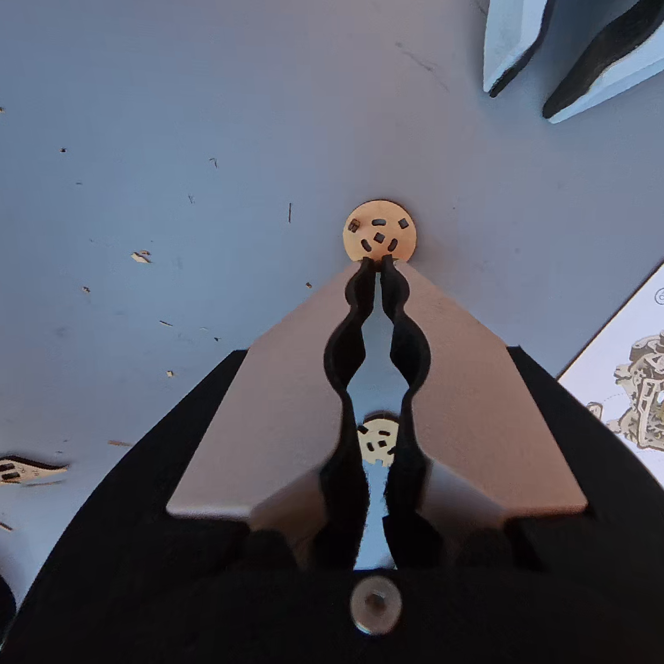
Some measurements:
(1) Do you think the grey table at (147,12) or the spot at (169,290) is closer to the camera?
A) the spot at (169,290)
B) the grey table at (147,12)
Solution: B) the grey table at (147,12)
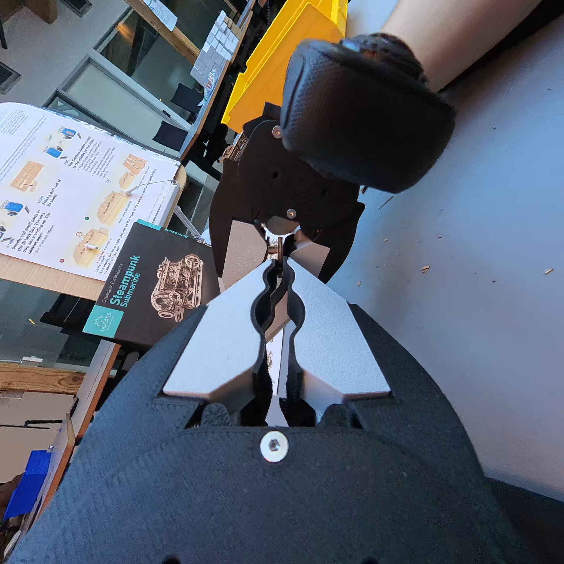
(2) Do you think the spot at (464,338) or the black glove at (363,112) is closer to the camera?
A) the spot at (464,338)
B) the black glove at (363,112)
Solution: B) the black glove at (363,112)
